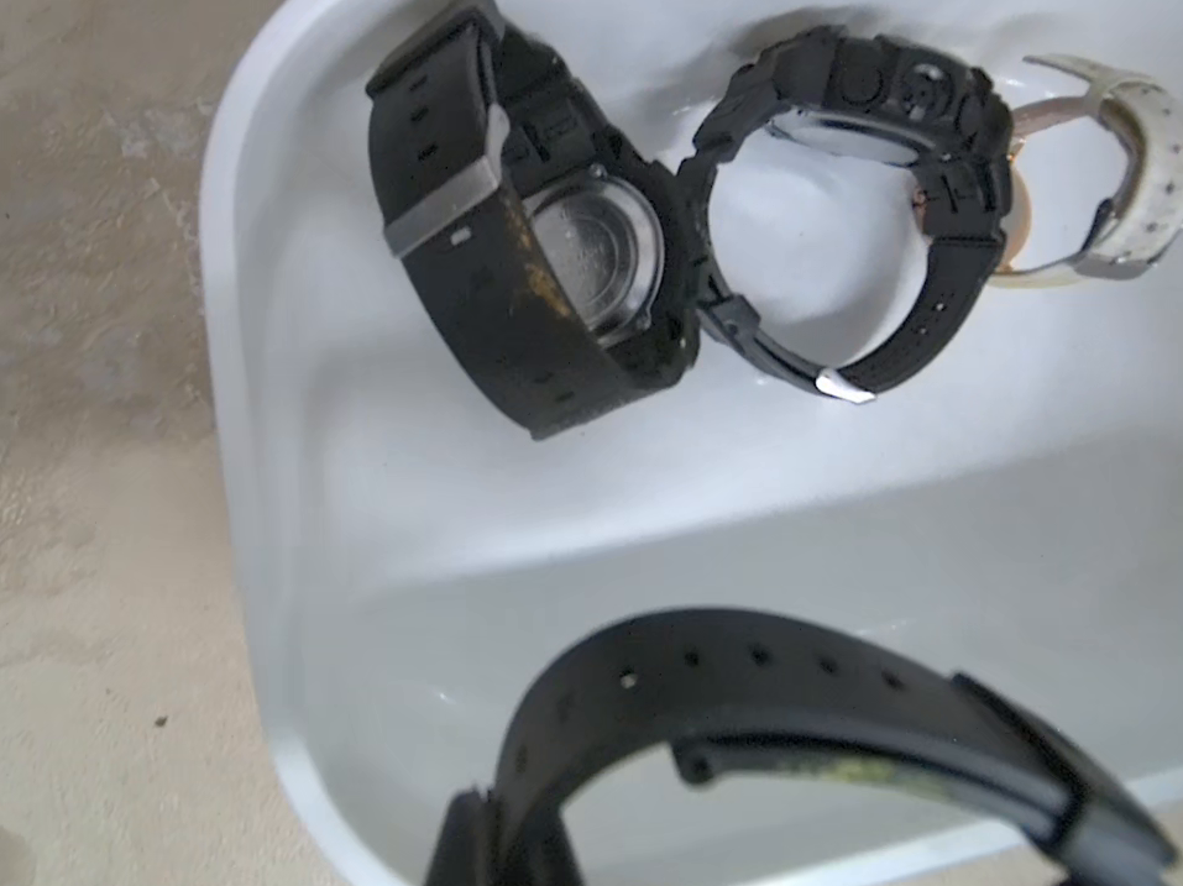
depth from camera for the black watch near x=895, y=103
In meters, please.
Approximately 0.170 m.
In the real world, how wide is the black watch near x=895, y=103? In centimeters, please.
Approximately 7.7 cm.
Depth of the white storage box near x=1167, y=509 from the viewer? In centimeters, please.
22.0 cm.
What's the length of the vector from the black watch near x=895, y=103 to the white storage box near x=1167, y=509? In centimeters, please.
Around 13.9 cm.
